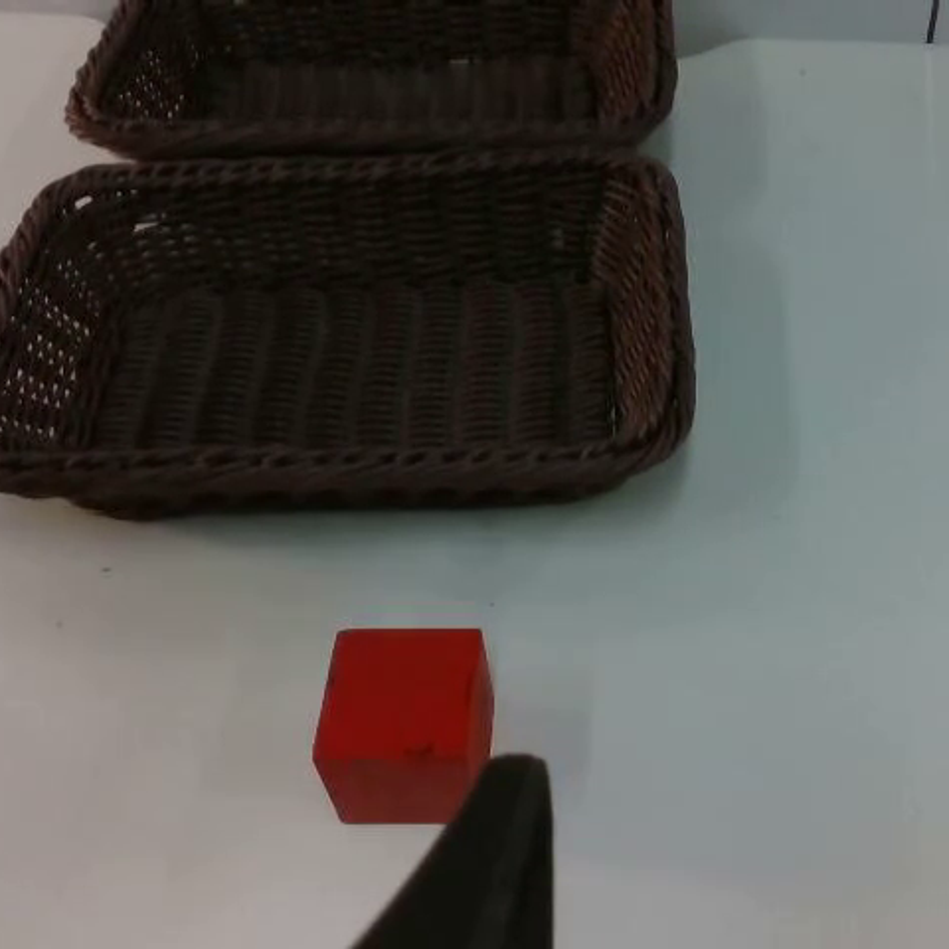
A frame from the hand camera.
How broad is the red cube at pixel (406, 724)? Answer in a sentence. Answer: The width of the red cube at pixel (406, 724) is 58 millimetres.
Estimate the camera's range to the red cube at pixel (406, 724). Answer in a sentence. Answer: The red cube at pixel (406, 724) has a depth from the camera of 382 millimetres.
